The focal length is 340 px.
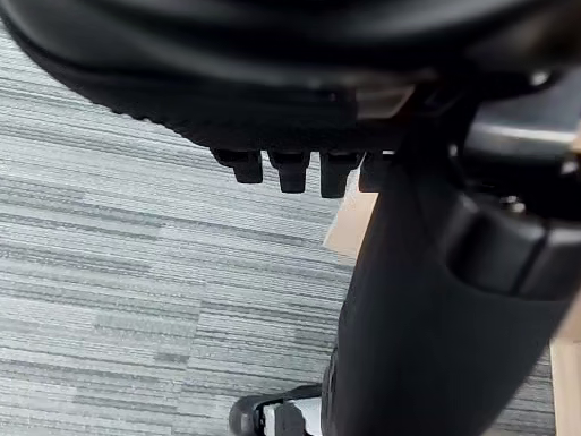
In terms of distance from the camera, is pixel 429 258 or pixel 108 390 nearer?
pixel 429 258

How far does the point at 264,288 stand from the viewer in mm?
556

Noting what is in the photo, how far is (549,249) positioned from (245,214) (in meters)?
0.569

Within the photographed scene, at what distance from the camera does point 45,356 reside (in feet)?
1.655

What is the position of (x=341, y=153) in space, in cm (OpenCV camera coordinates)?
(1.3, -1.7, 8.6)

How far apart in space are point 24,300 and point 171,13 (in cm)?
63.5

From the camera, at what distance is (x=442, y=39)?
40 mm

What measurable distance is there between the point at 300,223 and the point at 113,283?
1.023ft

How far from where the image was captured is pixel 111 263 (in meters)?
0.554

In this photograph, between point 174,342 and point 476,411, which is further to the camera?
point 174,342

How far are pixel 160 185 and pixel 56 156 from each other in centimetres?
18.1

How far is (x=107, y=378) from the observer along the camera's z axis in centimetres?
49.9

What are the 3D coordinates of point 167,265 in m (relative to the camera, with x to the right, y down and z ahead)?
(-0.199, 0.077, 0.559)

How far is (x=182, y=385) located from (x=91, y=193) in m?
0.349

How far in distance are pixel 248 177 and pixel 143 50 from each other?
8.9 cm

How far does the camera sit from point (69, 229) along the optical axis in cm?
56.8

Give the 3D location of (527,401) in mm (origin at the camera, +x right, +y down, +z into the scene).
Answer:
(395, 306, 523)

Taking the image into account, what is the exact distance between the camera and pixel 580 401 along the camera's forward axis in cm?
47.8

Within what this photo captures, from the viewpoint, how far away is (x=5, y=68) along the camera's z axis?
66.1 cm

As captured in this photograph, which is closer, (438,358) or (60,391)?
(438,358)

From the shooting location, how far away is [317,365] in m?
0.521
